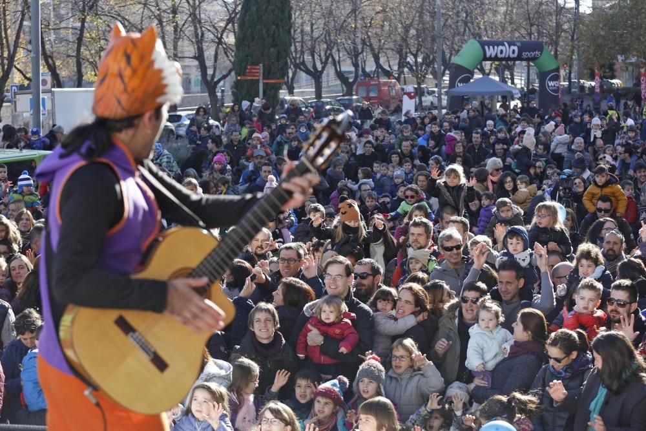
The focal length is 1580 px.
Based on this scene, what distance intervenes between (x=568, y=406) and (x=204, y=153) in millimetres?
19173

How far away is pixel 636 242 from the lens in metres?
18.6

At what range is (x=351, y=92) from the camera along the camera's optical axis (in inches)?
3138

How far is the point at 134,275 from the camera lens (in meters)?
4.75

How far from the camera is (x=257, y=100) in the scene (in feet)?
138

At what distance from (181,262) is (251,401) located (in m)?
6.14

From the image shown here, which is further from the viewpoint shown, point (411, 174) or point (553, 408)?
point (411, 174)

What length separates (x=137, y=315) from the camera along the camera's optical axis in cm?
479

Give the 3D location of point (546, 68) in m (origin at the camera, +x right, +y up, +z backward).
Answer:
(7.47, 4.90, -52.81)

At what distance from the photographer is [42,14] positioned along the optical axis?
55.6 m

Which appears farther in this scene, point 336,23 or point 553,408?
point 336,23

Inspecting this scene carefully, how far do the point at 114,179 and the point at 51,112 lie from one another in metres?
37.6

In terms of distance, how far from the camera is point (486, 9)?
74191 mm

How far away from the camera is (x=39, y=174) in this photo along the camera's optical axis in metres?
4.88

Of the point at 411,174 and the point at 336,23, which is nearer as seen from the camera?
the point at 411,174

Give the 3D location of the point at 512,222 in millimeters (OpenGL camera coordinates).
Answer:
(1981, -74, -16522)

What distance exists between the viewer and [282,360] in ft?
37.9

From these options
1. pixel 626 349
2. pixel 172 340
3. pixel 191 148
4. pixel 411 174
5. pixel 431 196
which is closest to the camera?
pixel 172 340

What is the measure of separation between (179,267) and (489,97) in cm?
6070

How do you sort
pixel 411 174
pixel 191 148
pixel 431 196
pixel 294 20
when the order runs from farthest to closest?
1. pixel 294 20
2. pixel 191 148
3. pixel 411 174
4. pixel 431 196

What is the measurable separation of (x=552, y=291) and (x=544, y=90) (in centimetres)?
4165

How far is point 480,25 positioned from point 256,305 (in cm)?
6372

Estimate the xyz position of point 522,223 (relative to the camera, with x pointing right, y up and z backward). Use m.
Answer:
(2.13, -0.09, -16.91)
